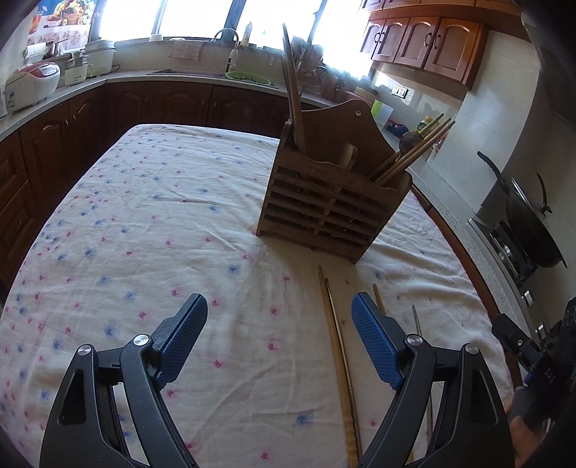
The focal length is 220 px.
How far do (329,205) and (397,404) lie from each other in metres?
0.211

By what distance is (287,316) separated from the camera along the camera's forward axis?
8.13 inches

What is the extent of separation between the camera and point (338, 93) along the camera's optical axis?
4.634 ft

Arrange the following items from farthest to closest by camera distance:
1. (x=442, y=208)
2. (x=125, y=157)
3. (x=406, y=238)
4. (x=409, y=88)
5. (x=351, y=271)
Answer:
(x=409, y=88), (x=442, y=208), (x=406, y=238), (x=125, y=157), (x=351, y=271)

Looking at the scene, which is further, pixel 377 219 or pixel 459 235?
pixel 459 235

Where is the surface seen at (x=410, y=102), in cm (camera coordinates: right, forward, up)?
(95.3, 116.5, 96.2)

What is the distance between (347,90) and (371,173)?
1.652 metres

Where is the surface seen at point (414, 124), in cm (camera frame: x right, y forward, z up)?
(91.7, 113.3, 74.5)

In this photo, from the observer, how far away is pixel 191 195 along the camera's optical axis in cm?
29.3

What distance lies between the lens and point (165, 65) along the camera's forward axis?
116.5 cm

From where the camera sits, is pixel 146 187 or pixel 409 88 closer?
pixel 146 187

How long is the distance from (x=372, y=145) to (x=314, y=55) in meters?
1.497

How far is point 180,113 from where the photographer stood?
1066 mm

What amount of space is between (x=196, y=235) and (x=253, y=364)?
0.505ft

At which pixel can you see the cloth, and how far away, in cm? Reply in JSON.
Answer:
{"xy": [144, 223], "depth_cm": 23.4}

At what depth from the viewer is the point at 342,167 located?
206mm

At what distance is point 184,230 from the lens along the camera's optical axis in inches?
9.67

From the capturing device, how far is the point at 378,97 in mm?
1522
